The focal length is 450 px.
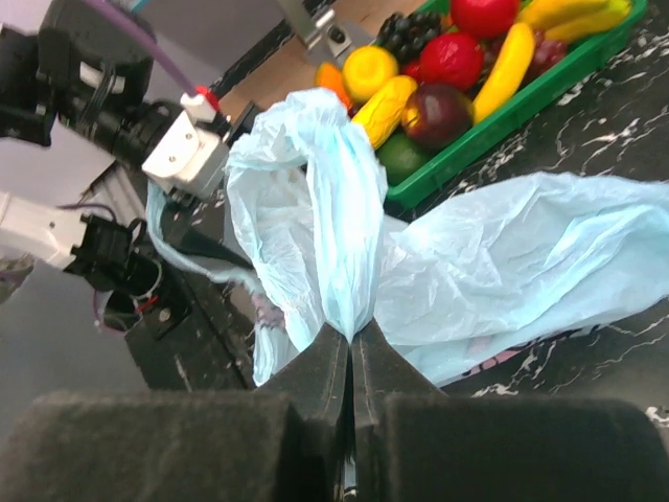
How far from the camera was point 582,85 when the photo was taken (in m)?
0.550

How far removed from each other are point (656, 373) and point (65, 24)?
552mm

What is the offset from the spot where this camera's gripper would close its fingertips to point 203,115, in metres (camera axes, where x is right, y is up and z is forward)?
(-0.098, 0.116, 0.175)

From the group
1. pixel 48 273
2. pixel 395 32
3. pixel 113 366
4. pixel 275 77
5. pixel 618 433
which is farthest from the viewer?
pixel 48 273

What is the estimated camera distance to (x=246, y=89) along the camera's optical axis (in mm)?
819

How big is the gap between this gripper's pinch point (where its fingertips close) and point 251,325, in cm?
48.5

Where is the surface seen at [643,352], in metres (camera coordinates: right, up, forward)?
(0.288, -0.095, 0.403)

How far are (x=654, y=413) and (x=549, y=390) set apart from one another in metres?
0.087

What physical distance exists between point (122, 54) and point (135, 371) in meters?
0.475

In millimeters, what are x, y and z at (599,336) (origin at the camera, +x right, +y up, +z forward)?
(258, -83, 425)

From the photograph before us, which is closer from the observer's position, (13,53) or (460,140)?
(13,53)

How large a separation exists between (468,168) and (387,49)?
0.609ft

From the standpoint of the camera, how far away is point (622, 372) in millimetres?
404

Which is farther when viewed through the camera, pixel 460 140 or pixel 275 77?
pixel 275 77

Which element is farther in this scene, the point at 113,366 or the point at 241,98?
the point at 241,98

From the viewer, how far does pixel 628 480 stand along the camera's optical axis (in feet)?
0.096

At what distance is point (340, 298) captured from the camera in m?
0.124

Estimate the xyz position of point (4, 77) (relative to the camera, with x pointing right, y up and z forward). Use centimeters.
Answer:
(-23.6, 12.4, 33.5)

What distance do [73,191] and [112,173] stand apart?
79 millimetres

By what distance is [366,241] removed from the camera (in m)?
0.129

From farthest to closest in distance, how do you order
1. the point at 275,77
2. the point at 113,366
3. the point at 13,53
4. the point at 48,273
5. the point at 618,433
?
the point at 48,273, the point at 275,77, the point at 113,366, the point at 13,53, the point at 618,433

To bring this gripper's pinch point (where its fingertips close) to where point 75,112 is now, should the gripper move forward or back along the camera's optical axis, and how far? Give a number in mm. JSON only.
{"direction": "forward", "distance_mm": 209}

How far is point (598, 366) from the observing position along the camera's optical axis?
16.34 inches

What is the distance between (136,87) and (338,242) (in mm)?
291

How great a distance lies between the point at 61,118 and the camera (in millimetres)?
368

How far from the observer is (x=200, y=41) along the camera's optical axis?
84.3cm

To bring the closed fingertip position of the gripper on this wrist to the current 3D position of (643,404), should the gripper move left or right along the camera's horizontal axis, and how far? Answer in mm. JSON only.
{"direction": "right", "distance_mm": 271}
